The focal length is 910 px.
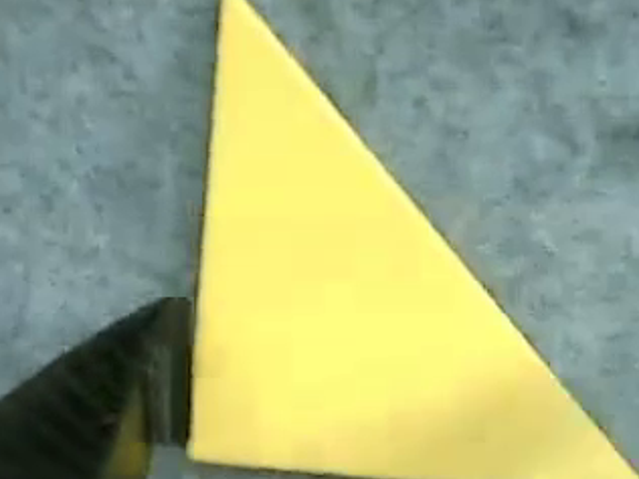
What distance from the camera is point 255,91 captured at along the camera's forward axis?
0.126 meters

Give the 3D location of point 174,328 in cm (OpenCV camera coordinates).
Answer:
(-1.9, 1.2, 11.9)

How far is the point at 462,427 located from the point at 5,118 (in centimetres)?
8.0

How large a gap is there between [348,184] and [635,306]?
50 mm

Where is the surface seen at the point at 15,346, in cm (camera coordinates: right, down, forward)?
(-4.7, 1.6, 13.9)

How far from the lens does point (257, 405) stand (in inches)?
5.26

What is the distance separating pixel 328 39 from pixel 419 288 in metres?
0.037

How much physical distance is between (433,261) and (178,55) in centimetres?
4.6

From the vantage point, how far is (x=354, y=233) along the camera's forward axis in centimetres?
12.5

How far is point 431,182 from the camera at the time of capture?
136mm

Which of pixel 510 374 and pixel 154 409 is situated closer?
pixel 154 409

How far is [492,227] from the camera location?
138 millimetres

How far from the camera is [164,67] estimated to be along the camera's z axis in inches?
5.06

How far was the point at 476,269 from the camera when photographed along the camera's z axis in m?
0.140

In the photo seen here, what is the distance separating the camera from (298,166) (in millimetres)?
125

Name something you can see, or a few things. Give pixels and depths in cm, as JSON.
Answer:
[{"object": "yellow triangle", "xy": [338, 294], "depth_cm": 12.7}]

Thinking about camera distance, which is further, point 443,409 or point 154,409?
point 443,409

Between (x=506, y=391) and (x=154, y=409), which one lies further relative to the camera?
(x=506, y=391)
